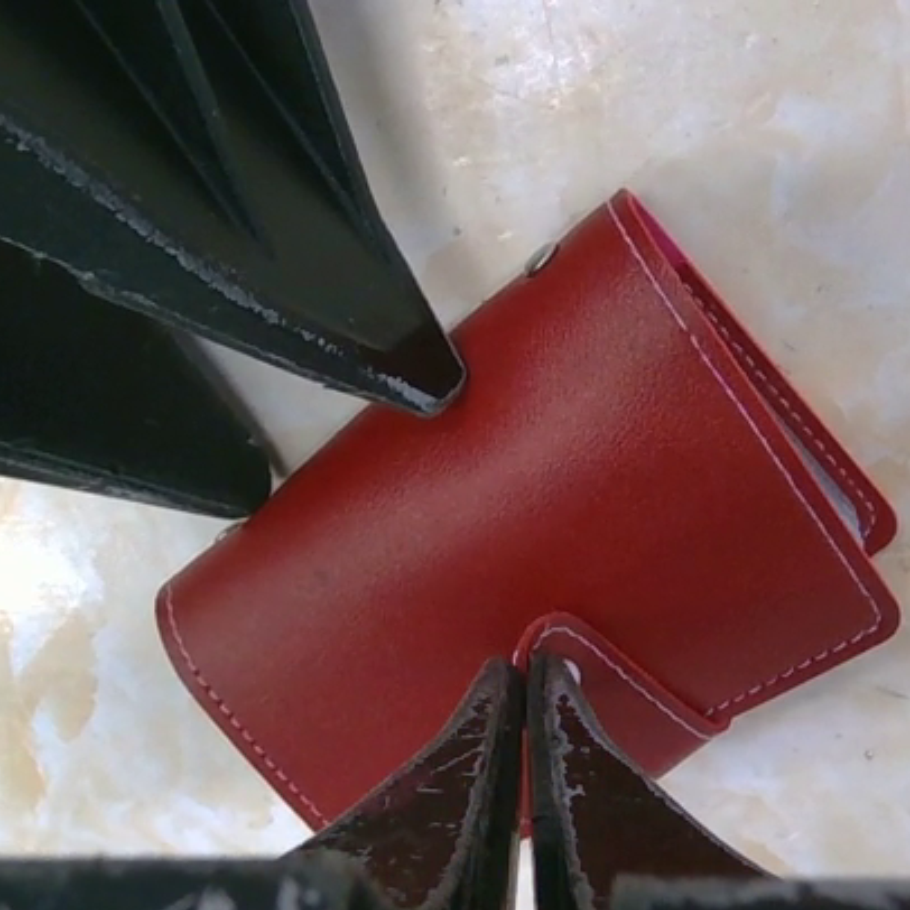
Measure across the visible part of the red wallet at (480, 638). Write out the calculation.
Real span: about 10.8 cm
Endpoints: (287, 798), (787, 386)
Span in pixels = sqrt((787 - 287)^2 + (798 - 386)^2) = 648 px
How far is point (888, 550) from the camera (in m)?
0.166
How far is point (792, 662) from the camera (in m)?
0.149
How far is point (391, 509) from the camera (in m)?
0.151
